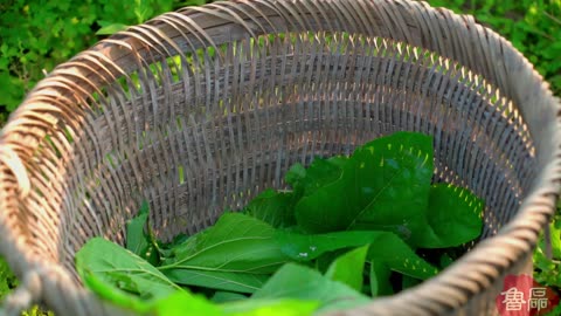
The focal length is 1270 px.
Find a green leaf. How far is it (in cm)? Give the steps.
Position in the image: (375, 189)
Edges: (303, 227), (431, 159)
Apparent size = sqrt((431 - 303)^2 + (227 - 159)^2) = 145 px
Real size ≈ 11.0 cm
Distance from the camera = focal length * real size / apparent size = 1270 * 11.0 / 145 = 96.3 cm
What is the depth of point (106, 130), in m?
0.957
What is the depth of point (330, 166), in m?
1.011
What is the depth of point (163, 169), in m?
1.011
